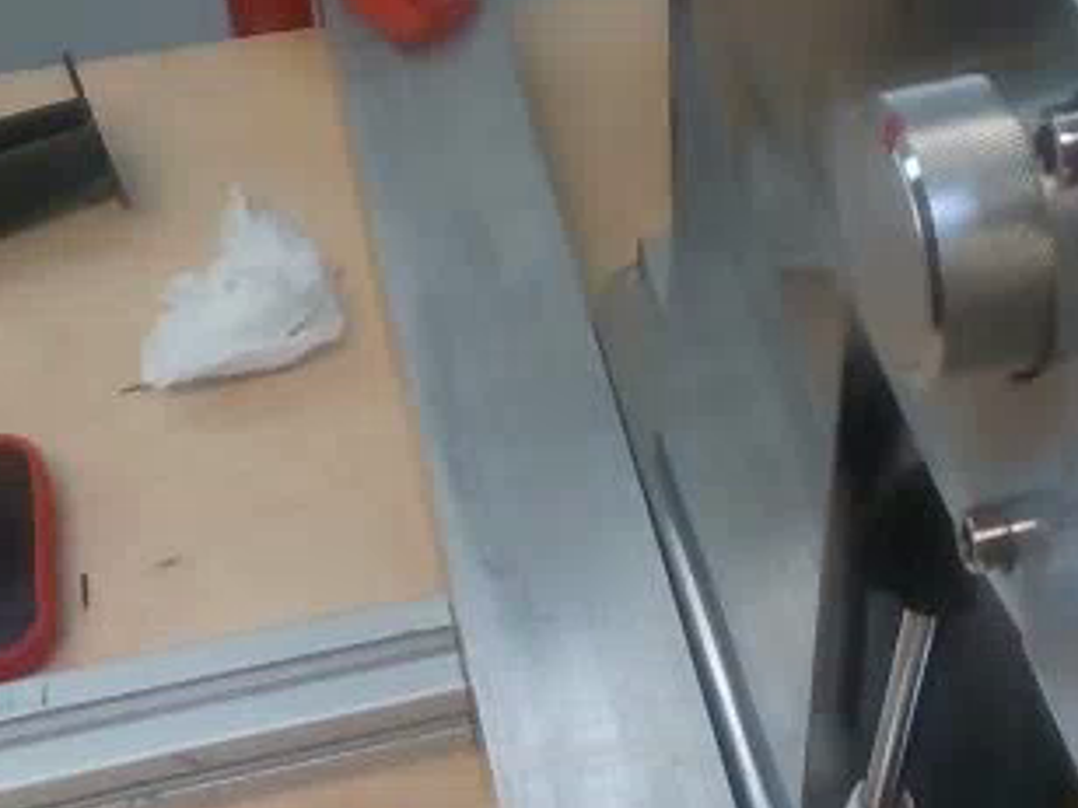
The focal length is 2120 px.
In camera coordinates, the white tissue near 257,309 has a depth of 0.600 m.
Measured across, the white tissue near 257,309 comes to 0.042 m.
The round metal knob near 939,201 is at a depth of 0.245 m.
